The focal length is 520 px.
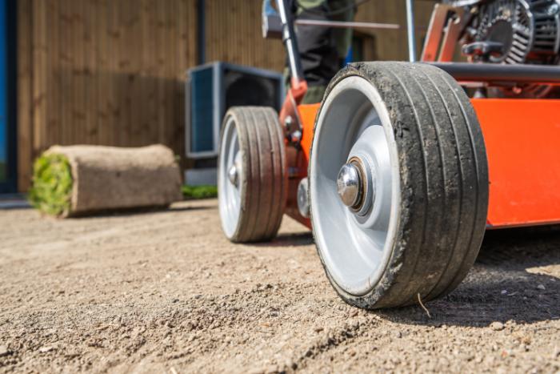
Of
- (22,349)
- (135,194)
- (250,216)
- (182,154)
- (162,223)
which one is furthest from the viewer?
(182,154)

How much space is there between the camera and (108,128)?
532 centimetres

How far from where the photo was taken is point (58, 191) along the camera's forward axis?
10.7 feet

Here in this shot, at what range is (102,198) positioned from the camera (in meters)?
3.22

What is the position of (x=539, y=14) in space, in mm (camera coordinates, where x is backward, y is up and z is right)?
(-1684, 557, 841)

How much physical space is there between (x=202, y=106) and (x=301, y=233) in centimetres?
357

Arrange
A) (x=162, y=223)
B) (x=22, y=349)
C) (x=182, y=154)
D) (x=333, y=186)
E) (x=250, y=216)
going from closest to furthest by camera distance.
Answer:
(x=22, y=349) → (x=333, y=186) → (x=250, y=216) → (x=162, y=223) → (x=182, y=154)

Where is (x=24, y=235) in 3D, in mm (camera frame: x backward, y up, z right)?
(-2564, -237, -1261)

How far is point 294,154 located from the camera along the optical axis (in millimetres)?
1783

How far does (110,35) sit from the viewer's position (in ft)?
17.4

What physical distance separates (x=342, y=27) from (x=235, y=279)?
1.49 meters

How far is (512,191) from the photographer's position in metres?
1.21

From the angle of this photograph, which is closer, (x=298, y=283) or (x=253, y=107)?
(x=298, y=283)

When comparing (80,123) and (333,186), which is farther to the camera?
(80,123)

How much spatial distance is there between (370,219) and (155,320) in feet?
1.54

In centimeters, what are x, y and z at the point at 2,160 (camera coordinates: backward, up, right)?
(-469, 24, -250)

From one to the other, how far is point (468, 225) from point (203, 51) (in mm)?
5594

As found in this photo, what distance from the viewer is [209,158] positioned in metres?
5.72

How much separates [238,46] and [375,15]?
2.64 meters

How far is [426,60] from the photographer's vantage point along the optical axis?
79.1 inches

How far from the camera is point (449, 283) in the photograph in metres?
0.88

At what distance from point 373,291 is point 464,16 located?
59.1 inches
